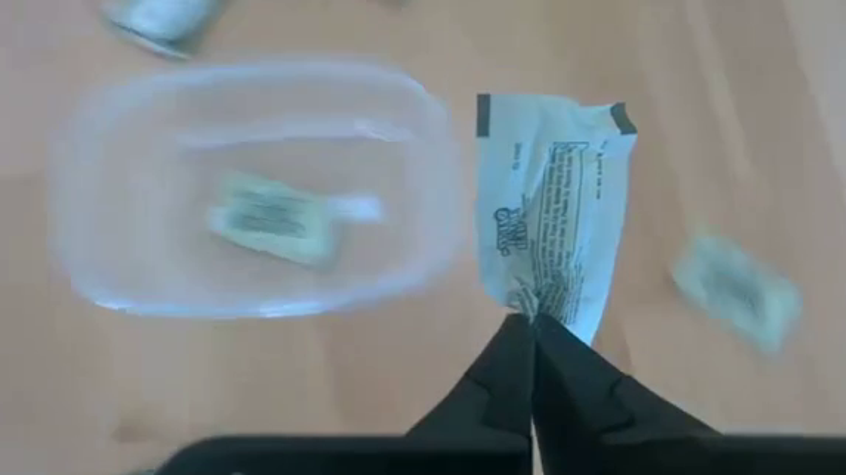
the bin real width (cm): 12
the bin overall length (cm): 19
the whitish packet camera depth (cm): 11
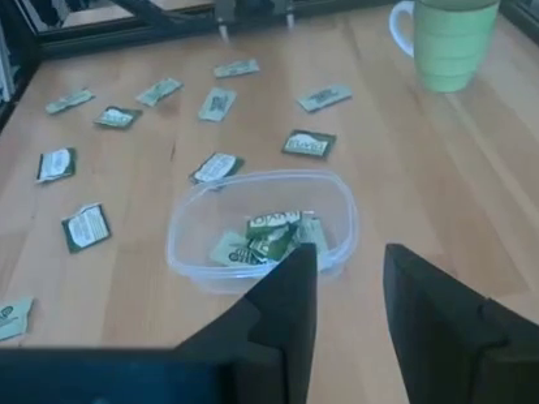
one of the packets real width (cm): 4
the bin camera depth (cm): 35
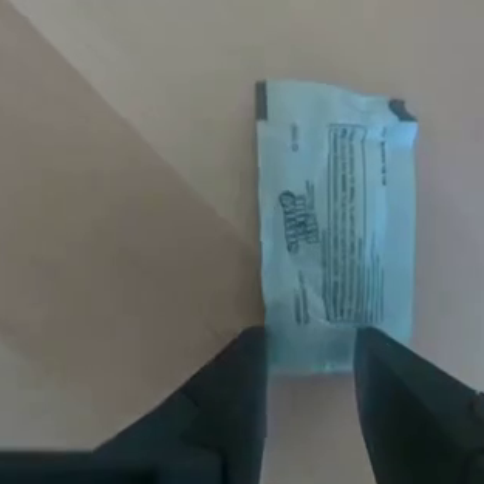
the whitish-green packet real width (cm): 3
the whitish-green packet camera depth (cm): 10
